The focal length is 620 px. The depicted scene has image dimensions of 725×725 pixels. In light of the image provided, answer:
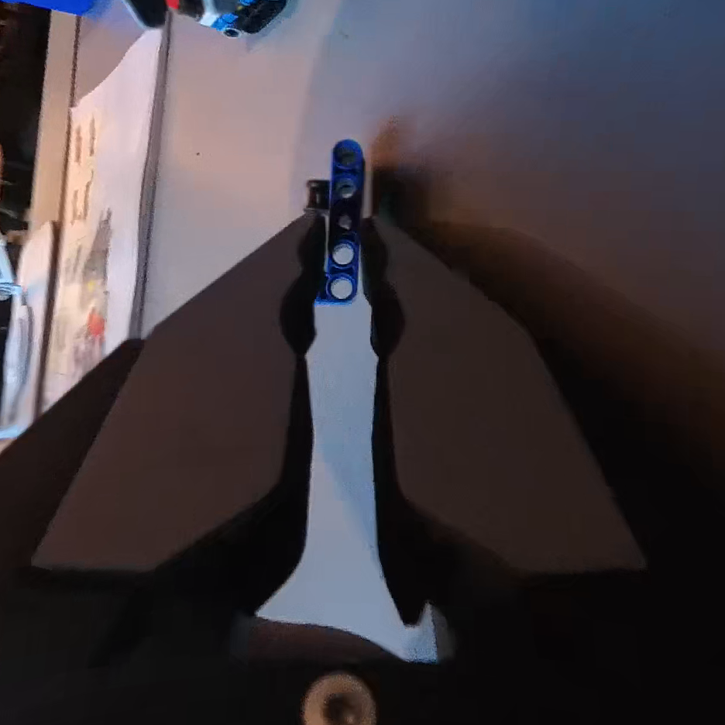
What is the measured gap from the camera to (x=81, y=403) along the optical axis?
8.4 centimetres

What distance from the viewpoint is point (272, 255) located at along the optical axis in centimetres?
11.3

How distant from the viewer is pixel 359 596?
0.157m

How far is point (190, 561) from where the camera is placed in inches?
2.68

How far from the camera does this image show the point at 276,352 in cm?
9.3

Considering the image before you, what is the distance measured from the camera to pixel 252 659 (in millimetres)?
171

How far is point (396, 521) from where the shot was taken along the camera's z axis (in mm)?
75

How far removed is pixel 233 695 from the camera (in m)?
0.055
